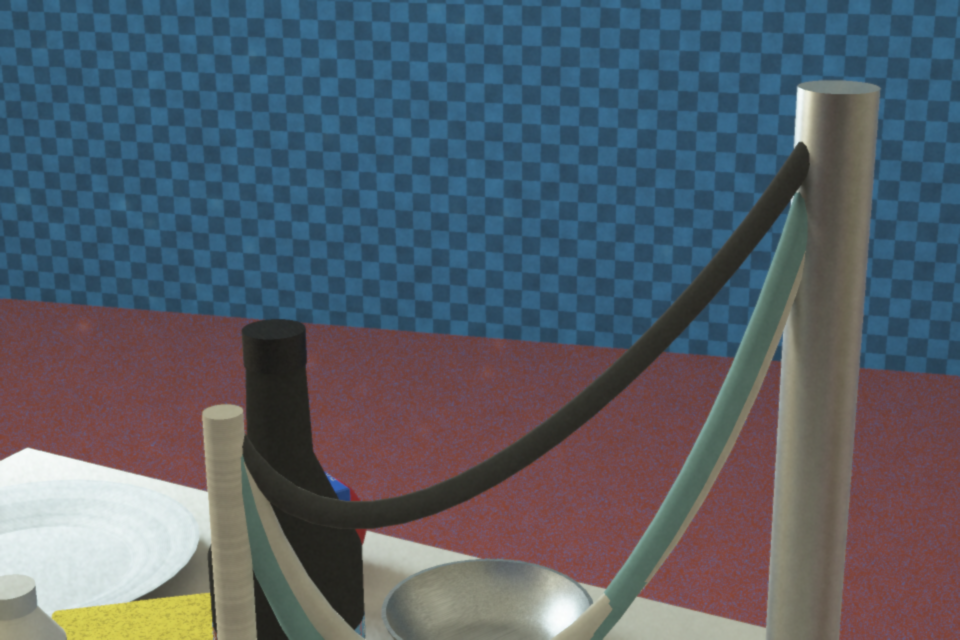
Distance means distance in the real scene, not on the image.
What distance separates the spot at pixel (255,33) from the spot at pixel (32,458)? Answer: Approximately 9.8 feet.
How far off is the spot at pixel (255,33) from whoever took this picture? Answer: Approximately 13.7 feet.
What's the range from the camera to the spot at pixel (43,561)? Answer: Approximately 3.7 feet.
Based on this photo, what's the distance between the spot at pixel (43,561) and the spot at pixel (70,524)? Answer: Approximately 0.2 feet.
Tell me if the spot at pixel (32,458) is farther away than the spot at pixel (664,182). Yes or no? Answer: No.
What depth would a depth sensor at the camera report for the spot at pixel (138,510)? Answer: Approximately 3.9 feet.
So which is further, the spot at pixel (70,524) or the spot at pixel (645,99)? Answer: The spot at pixel (645,99).
